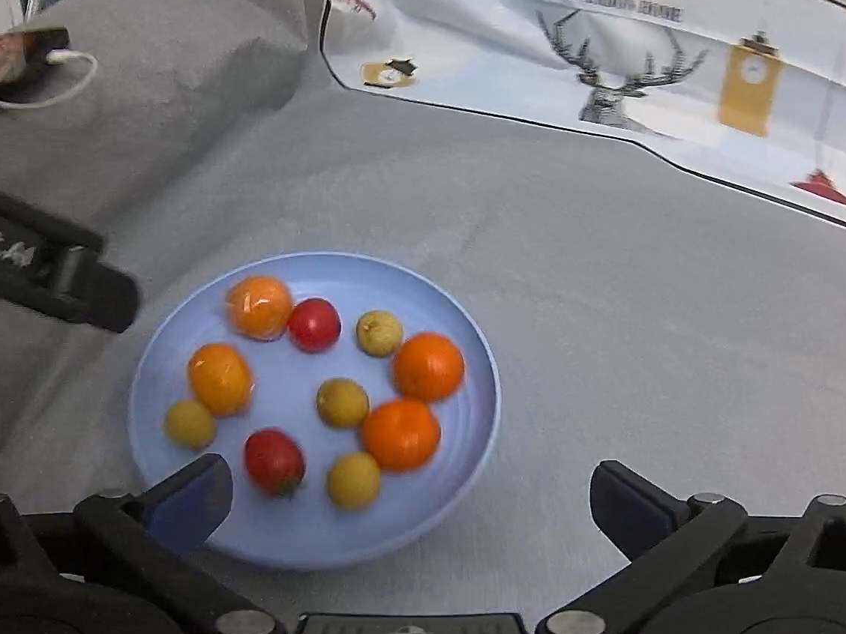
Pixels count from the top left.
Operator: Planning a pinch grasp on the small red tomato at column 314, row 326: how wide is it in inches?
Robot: ~1.1 inches
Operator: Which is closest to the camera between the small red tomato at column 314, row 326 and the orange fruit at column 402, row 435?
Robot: The orange fruit
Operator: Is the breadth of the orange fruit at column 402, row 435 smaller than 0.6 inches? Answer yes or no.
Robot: No
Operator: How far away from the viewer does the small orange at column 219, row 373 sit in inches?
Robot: ~10.9 inches
